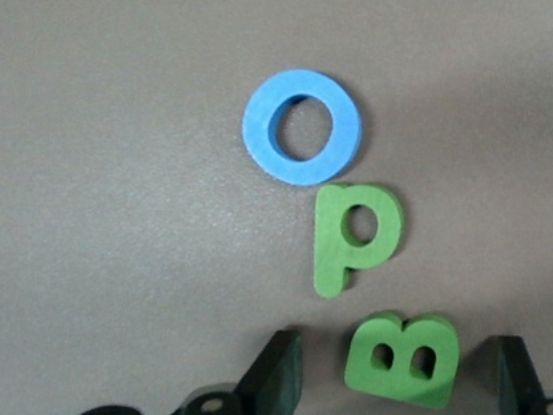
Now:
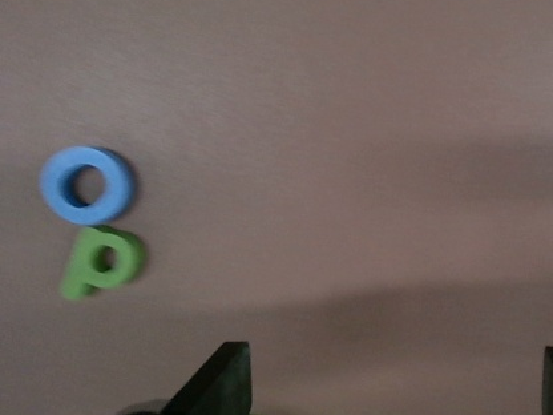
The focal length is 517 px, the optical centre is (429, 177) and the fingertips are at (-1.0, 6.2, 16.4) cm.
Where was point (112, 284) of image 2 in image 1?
[378, 261]
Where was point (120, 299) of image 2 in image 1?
[389, 284]
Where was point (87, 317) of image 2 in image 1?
[355, 318]
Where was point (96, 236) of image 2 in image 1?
[341, 194]
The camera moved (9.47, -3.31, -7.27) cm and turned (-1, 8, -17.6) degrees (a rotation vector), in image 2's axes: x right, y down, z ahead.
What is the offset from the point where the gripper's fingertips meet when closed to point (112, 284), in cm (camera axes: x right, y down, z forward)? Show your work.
In image 1: (378, 261)
Lens distortion: small
Corrected for the turn = (378, 261) rotated by (1, -8, 17.6) degrees = (282, 223)
Parallax in x = 282 - 112 = 170 px
Pixels from centre = 282 - 429 = -147 px
Depth = (focal length * move right - pixels from centre * move ahead) / parallax = (517 * 9.47 - (-147) * (-7.27)) / 170 = (4895.99 - 1068.69) / 170 = 3827.3 / 170 = 22.5 cm
Right of the camera = (x - centre x) * depth / focal length = (112 - 429) * 22.5 / 517 = -13.8 cm
Down from the camera = (y - centre y) * depth / focal length = (284 - 177) * 22.5 / 517 = 4.7 cm
From the fingertips = (right, down, depth) - fingertips = (-13.8, 4.7, 22.5) - (-1.0, 6.2, 16.4) = (-12.8, -1.5, 6.1) cm
Between the fingers? no
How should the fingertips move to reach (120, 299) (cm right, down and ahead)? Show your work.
In image 1: (389, 284)
Lens distortion: small
Corrected for the turn = (389, 284) rotated by (1, -8, 17.6) degrees = (286, 249)
Parallax in x = 286 - 120 = 166 px
Pixels from centre = 286 - 429 = -143 px
Depth = (focal length * move right - pixels from centre * move ahead) / parallax = (517 * 9.47 - (-143) * (-7.27)) / 166 = (4895.99 - 1039.61) / 166 = 3856.38 / 166 = 23.2 cm
Right of the camera ≈ -14.0 cm
Down from the camera ≈ 5.6 cm
From the fingertips = (right, down, depth) - fingertips = (-14.0, 5.6, 23.2) - (-1.0, 6.2, 16.4) = (-13.0, -0.6, 6.8) cm
Between the fingers? no
